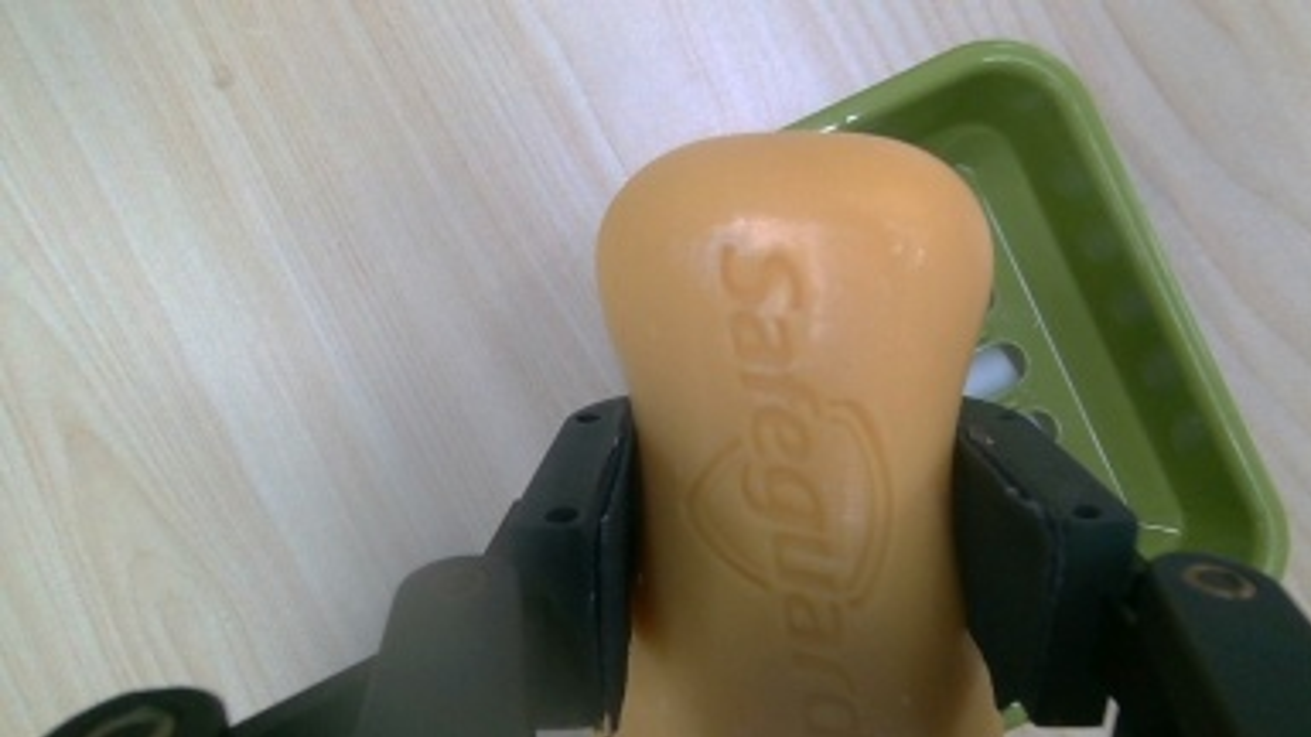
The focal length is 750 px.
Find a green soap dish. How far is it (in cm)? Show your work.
Position in the image: (1131, 325)
Edge pixels: (910, 69), (1285, 560)
Span in the image = √((1285 − 910)² + (560 − 69)²) = 618 px
Real span ≈ 12.4 cm
Distance from the camera = focal length × real span ÷ span in the image = 750 × 12.4 ÷ 618 = 15.0 cm
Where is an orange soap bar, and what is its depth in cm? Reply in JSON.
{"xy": [793, 479], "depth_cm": 7.9}
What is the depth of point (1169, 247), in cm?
18.1
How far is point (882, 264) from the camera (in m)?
0.076
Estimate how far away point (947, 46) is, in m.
0.183
